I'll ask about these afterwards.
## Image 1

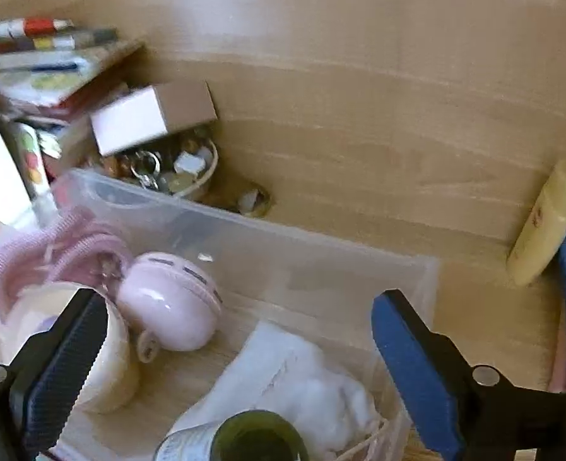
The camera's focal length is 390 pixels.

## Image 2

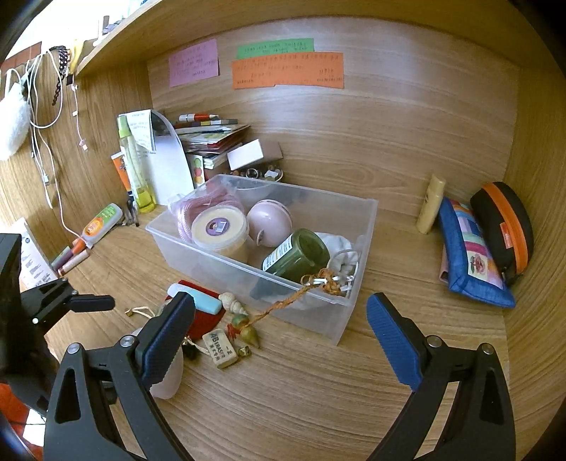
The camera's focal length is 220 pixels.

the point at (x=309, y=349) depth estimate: 20 cm
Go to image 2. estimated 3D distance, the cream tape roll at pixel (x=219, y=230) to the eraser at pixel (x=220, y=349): 13 cm
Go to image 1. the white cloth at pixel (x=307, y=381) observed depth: 17 cm
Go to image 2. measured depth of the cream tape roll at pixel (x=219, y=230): 24 cm
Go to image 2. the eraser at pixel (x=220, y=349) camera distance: 19 cm
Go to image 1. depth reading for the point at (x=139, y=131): 26 cm
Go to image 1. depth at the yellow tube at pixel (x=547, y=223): 23 cm
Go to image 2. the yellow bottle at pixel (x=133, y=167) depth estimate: 35 cm
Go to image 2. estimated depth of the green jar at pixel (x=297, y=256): 17 cm
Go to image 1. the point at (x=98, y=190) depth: 25 cm
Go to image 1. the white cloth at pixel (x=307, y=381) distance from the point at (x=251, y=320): 10 cm
